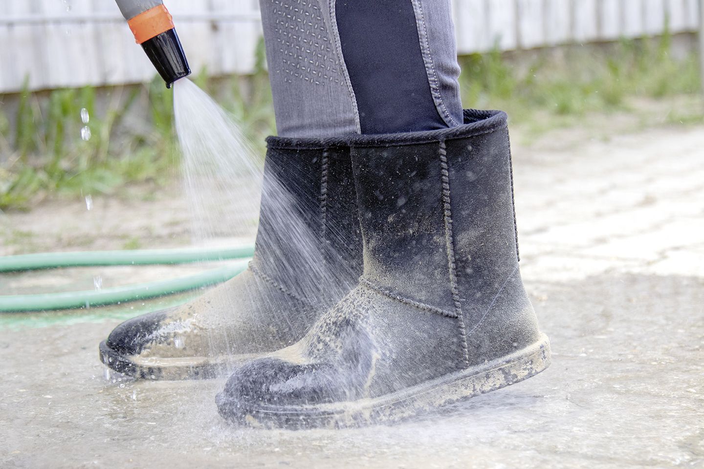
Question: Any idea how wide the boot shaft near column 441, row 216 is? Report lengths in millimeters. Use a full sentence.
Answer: The width across the boot shaft near column 441, row 216 works out to 126 millimetres.

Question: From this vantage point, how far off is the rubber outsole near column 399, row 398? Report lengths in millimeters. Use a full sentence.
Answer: Along the camera's viewing axis, the rubber outsole near column 399, row 398 is 1023 millimetres out.

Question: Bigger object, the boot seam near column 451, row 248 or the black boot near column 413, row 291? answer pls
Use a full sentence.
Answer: Looking at the boot seam near column 451, row 248 and the black boot near column 413, row 291, the one that is larger in reality is the black boot.

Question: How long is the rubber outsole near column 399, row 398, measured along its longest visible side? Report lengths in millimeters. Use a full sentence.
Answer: Measured along its longest side, the rubber outsole near column 399, row 398 is about 271 millimetres.

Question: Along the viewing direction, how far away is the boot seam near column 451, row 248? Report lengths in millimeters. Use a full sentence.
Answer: The distance between the camera and the boot seam near column 451, row 248 comes out to 1030 millimetres.

